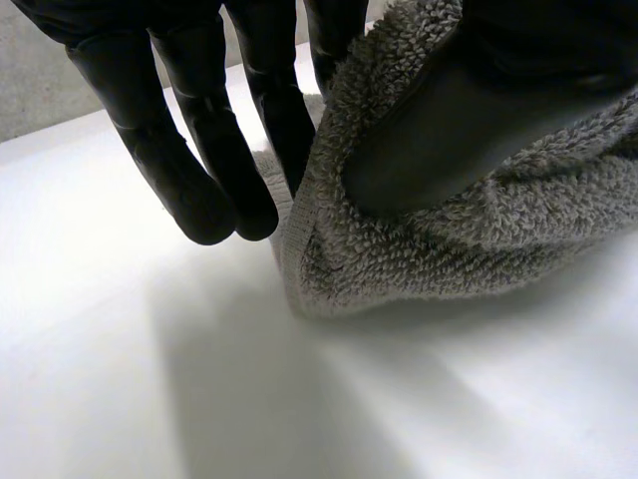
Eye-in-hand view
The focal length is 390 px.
[request] Guess how far point column 28, row 101 is from the lens.
[reply] 57.4 centimetres or so.
[request] How far away from the viewer does point column 81, row 108 sit?
[reply] Estimated at 61.2 centimetres.
[request] Is point column 34, row 132 more than 90 centimetres from where the picture was taken? Answer yes or no.
[reply] No
